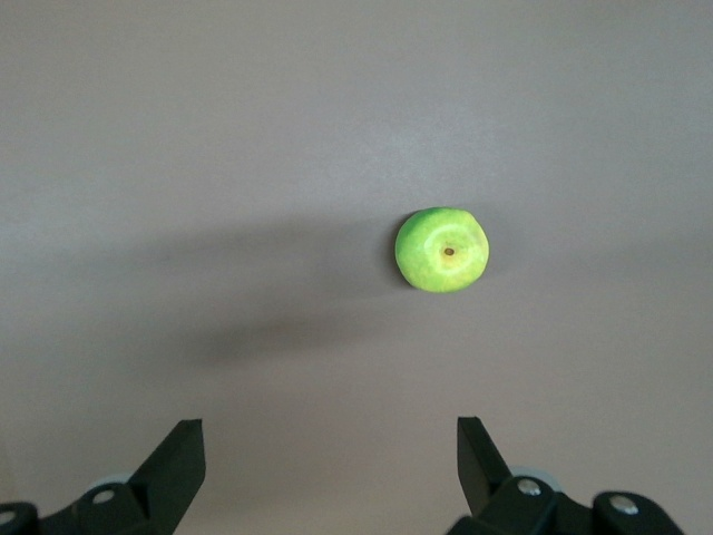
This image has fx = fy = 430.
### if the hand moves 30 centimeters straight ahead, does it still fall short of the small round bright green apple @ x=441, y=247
No

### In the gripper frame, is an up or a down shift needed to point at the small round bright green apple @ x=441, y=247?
In the gripper's own frame, the vertical direction toward the small round bright green apple @ x=441, y=247 is up.

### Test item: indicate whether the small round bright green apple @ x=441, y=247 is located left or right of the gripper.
The small round bright green apple @ x=441, y=247 lies to the gripper's right.

